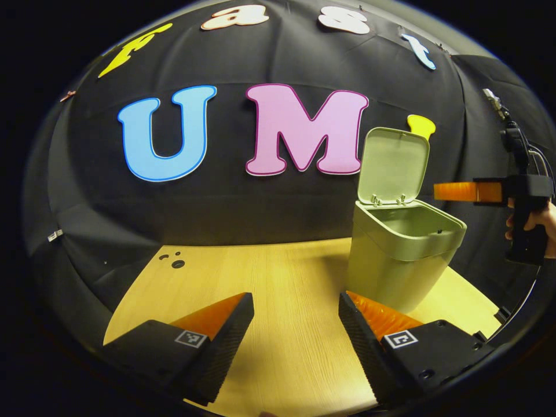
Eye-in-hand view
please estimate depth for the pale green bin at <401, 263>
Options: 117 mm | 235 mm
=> 235 mm
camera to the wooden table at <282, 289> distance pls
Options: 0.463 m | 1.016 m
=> 0.463 m
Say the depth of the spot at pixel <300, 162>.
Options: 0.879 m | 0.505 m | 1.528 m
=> 0.505 m
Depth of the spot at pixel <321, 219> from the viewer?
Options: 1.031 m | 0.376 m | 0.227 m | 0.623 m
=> 0.623 m
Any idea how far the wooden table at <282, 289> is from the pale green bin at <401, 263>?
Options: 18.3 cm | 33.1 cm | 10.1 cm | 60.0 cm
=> 33.1 cm
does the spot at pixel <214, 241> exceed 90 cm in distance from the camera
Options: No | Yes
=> No
